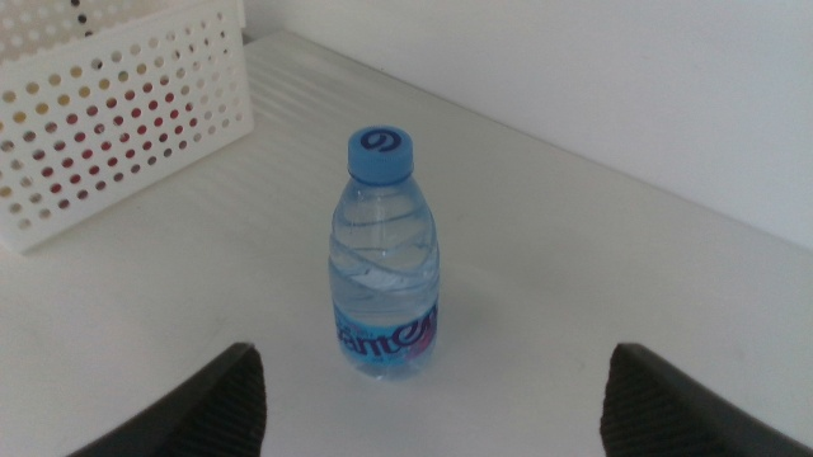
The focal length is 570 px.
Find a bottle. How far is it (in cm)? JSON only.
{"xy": [385, 254], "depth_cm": 28.5}
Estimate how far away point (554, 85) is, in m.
0.511
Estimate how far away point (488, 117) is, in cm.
58.9
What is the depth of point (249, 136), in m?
0.574
